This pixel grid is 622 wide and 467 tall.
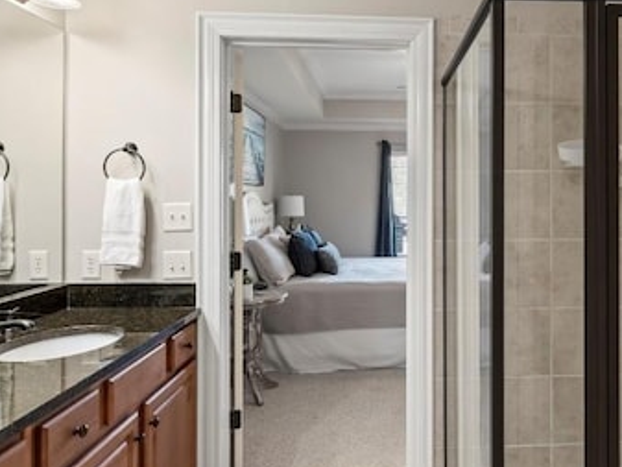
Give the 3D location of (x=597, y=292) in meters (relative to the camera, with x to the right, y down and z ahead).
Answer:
(0.73, 0.15, 1.28)

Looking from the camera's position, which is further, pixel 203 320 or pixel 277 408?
pixel 277 408

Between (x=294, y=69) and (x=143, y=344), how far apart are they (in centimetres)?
312

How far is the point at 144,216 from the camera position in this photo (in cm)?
240

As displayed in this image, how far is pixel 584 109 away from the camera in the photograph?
1289 mm

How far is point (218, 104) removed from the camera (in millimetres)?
2351

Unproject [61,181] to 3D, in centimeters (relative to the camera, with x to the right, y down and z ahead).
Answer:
(-99, -22, 245)

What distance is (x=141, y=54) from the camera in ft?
7.85

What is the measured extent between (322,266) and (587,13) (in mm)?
3818

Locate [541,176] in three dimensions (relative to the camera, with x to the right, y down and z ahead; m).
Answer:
(0.68, -0.17, 1.50)

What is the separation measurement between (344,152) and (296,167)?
26.3 inches

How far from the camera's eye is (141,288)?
95.8 inches

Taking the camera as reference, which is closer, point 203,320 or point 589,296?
point 589,296

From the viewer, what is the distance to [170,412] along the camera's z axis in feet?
7.03

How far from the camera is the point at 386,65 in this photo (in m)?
4.92

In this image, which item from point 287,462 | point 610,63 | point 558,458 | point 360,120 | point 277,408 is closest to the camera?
point 610,63

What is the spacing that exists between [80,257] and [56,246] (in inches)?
3.8

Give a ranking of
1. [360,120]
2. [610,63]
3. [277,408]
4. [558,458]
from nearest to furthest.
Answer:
[610,63] < [558,458] < [277,408] < [360,120]

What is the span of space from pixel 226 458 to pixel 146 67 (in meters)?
1.68

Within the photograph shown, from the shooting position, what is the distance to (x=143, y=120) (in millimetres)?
2410

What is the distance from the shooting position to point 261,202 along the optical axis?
596 centimetres

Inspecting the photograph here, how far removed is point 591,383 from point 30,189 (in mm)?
2092

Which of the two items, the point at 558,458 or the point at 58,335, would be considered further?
the point at 58,335
